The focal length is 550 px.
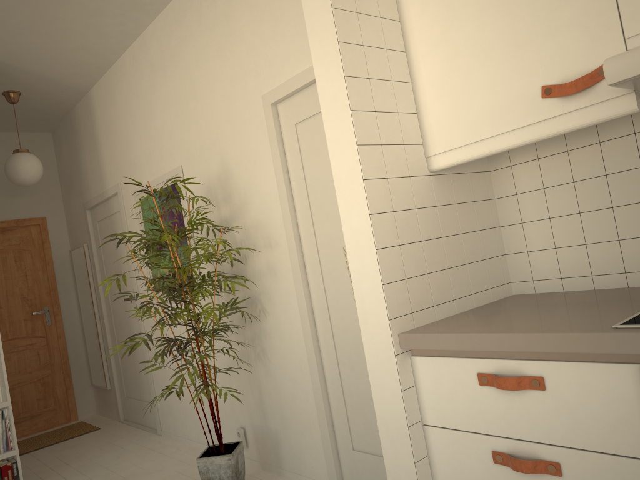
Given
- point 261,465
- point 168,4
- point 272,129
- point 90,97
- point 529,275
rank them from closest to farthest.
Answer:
1. point 529,275
2. point 272,129
3. point 261,465
4. point 168,4
5. point 90,97

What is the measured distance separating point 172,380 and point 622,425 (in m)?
3.49

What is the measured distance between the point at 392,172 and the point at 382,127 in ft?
0.42

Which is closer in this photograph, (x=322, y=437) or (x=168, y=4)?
(x=322, y=437)

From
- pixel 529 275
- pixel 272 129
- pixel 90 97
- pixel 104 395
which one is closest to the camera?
pixel 529 275

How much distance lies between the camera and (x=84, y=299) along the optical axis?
5.39 metres

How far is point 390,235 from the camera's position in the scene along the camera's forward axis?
1.54m

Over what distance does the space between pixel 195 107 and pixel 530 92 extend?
7.83 ft

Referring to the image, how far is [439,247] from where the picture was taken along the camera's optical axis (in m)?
1.66

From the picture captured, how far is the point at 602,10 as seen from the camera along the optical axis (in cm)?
125

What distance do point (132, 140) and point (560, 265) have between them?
3329mm

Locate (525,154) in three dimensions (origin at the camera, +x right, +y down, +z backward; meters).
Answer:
(0.66, -0.26, -1.79)

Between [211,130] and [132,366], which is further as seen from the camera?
[132,366]

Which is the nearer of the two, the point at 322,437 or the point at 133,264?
the point at 322,437

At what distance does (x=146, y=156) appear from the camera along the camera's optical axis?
13.1 feet

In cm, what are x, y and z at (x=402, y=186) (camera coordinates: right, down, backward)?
(24, -14, -160)

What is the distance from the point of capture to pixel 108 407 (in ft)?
17.3

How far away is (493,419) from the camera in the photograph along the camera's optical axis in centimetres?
133

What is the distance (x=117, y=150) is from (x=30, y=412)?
273 centimetres

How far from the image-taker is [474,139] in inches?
60.8

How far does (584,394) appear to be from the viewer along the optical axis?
1.15m

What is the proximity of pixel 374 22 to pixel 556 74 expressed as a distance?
0.55 metres

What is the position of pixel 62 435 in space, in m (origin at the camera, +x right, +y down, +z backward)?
(-2.27, 1.76, -4.89)
